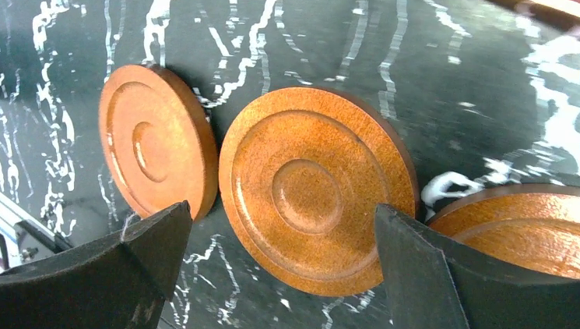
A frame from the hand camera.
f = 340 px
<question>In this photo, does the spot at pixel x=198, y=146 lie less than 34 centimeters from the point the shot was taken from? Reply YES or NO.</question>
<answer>YES</answer>
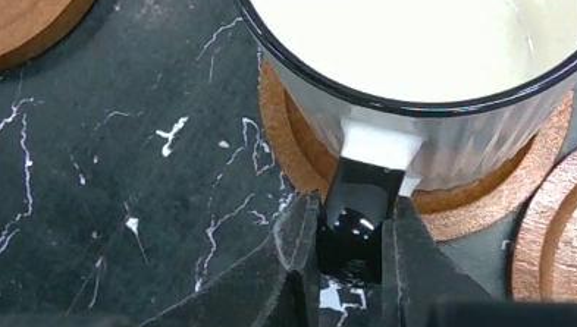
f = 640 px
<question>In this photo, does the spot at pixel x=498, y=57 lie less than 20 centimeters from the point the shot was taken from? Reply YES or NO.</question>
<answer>YES</answer>
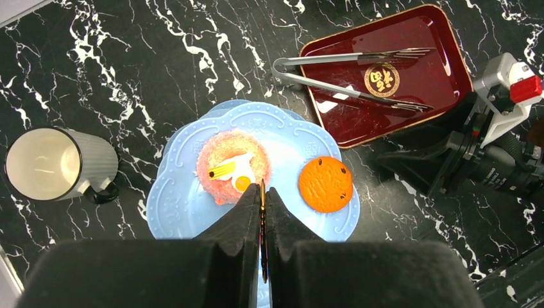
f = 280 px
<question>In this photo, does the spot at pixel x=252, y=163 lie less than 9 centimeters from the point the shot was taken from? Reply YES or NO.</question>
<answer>NO</answer>
